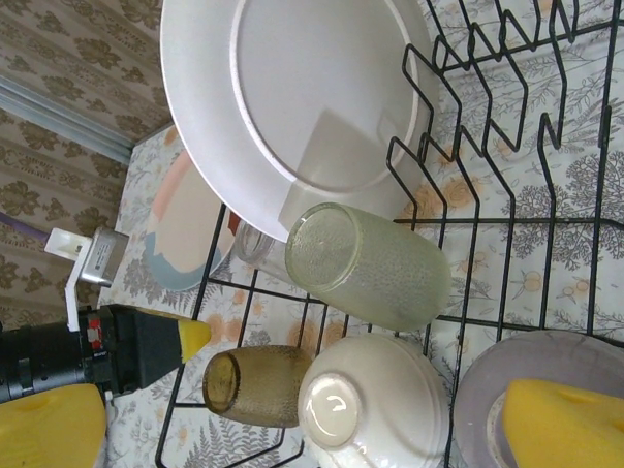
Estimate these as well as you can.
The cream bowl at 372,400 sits 258 mm from the camera.
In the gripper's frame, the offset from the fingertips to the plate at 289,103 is 5 mm left, 44 mm up and 221 mm forward.
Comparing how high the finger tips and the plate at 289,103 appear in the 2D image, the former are lower.
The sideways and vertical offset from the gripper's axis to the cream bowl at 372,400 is 47 mm right and 126 mm down.
